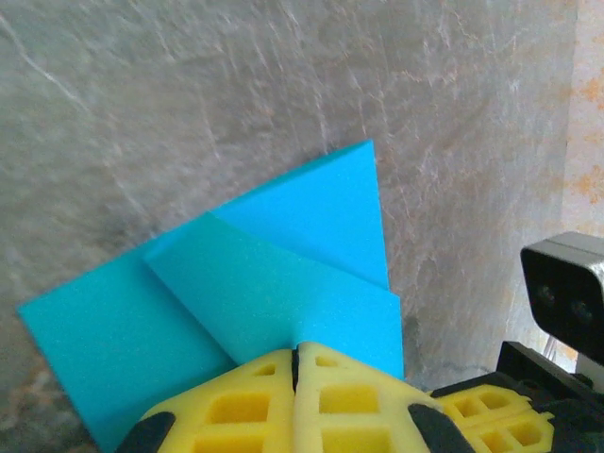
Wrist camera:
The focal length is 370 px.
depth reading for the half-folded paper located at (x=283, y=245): 91 millimetres
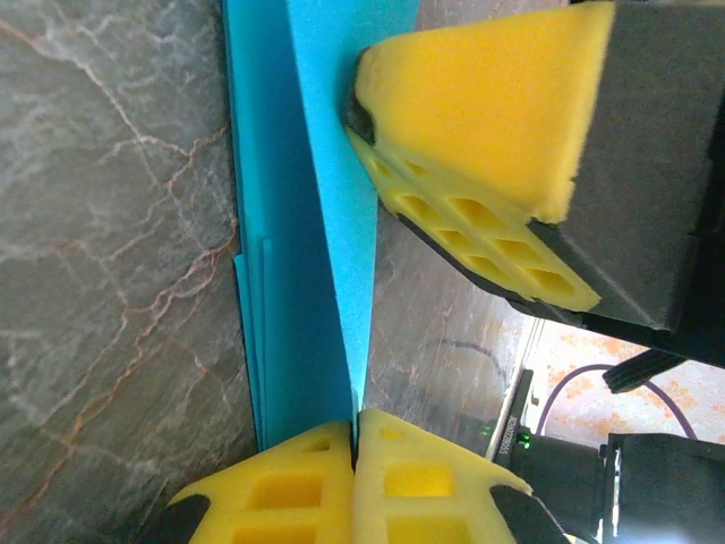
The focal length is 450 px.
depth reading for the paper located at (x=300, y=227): 80 millimetres
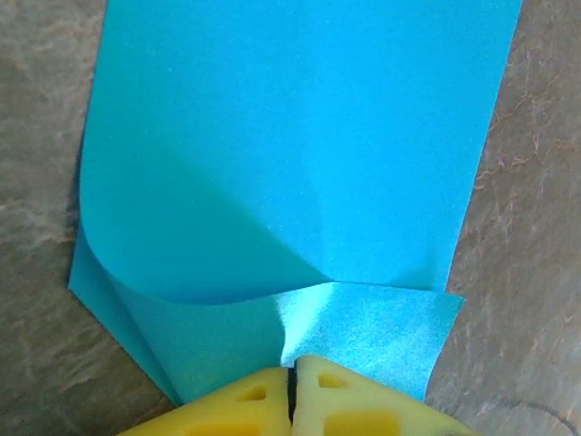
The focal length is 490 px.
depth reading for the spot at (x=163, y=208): 68 millimetres
